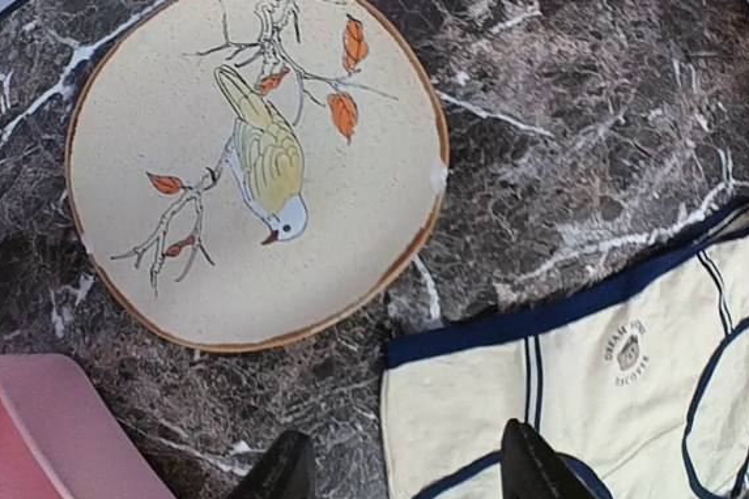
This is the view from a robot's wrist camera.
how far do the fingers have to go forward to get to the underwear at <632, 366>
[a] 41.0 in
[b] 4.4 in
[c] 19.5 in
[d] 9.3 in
b
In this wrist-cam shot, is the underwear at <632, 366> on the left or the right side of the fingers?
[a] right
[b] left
a
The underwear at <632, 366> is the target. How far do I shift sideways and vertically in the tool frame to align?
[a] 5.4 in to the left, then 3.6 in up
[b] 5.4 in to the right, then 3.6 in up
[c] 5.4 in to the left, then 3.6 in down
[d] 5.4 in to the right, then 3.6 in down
d
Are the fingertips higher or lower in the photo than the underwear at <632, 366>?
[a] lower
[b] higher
a
